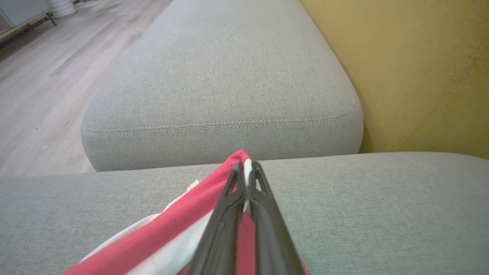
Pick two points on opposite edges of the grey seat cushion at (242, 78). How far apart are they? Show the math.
True size ≈ 49.3 cm
Edge pixels: (101, 88), (344, 71)
Apparent size = √((344 − 101)² + (88 − 71)²) = 244 px
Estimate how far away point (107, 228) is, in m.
0.175
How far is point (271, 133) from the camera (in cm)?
31.3
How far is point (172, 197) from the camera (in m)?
0.191
